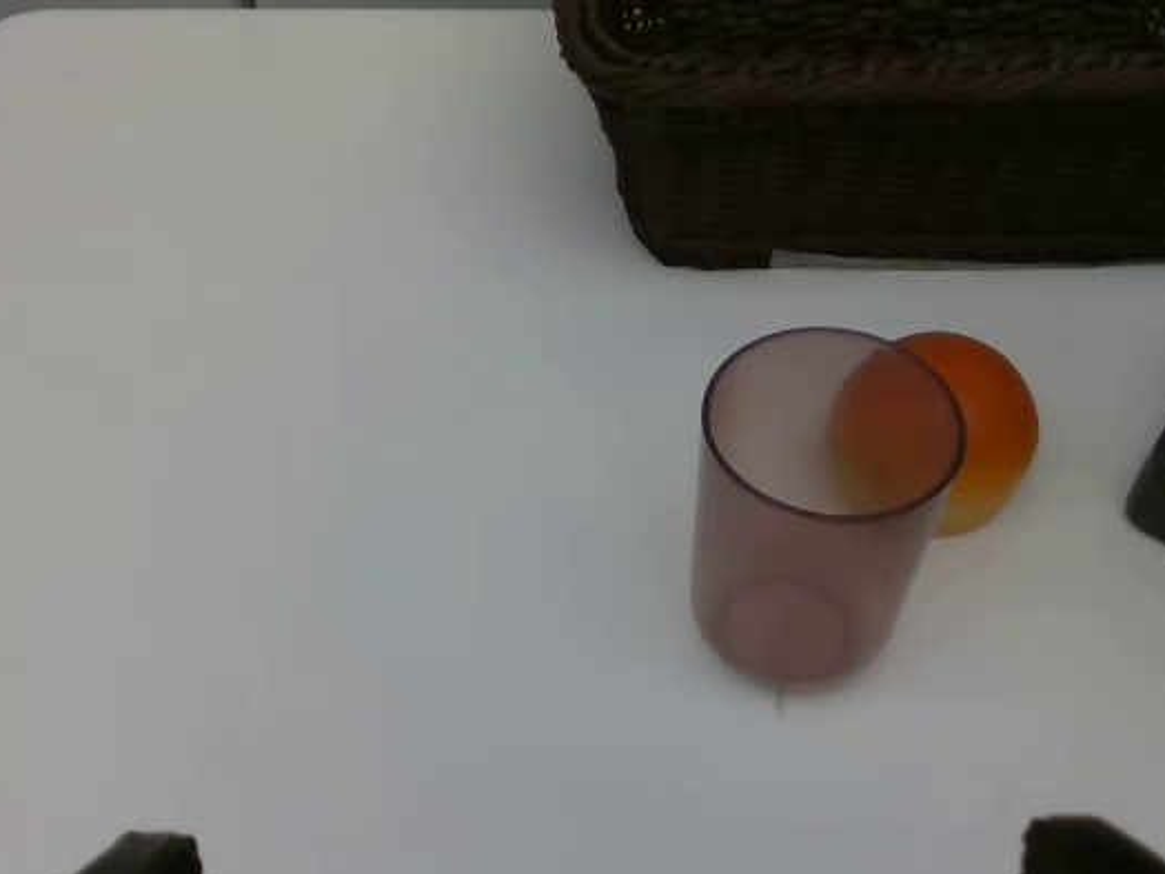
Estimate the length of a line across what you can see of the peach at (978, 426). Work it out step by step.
Real span ≈ 6.0 cm
Edges: (959, 335), (996, 511)
Span in the image = √((996 - 959)² + (511 - 335)²) = 180 px
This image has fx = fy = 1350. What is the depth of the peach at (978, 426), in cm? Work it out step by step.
Distance = focal length × real span / span in the image = 1350 × 6.0 / 180 = 45.0 cm
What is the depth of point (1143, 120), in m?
0.45
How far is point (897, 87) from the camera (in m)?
0.43
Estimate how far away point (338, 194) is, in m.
0.57
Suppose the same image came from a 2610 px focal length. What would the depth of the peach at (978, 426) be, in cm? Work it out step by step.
Distance = focal length × real span / span in the image = 2610 × 6.0 / 180 = 87.0 cm
